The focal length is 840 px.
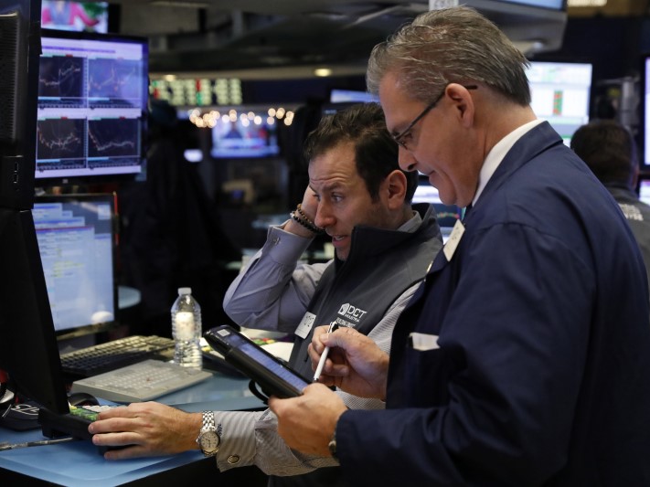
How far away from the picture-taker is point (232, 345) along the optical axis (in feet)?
5.12

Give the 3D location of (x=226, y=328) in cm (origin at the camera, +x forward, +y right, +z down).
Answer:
(170, -20, 17)

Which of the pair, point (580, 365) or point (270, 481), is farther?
point (270, 481)

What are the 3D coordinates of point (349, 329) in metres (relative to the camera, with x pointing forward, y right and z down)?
(1.67, 0.05, 0.17)

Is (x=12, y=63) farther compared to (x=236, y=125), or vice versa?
(x=236, y=125)

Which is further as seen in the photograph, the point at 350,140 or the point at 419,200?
the point at 419,200

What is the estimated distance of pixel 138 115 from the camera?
8.52ft

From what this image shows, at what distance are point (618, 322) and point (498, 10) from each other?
227cm

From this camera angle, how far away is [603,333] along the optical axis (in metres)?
1.19

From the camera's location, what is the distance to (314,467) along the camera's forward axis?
175 centimetres

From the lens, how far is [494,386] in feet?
3.47

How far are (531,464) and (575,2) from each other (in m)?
8.69

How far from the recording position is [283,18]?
17.0 feet

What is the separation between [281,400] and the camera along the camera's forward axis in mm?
1310

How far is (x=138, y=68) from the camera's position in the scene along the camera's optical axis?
2.57 metres

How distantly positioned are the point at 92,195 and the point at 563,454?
173 cm

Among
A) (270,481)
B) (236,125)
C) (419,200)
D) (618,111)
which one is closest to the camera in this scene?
(270,481)

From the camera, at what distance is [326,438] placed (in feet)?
4.05

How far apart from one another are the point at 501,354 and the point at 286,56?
6.41 meters

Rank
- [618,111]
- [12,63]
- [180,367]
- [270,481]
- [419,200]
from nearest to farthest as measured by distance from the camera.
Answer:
[12,63]
[270,481]
[180,367]
[419,200]
[618,111]

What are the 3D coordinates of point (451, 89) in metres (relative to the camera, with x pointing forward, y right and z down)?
(1.26, 0.19, -0.23)

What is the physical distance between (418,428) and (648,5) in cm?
924

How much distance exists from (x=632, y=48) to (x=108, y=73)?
689cm
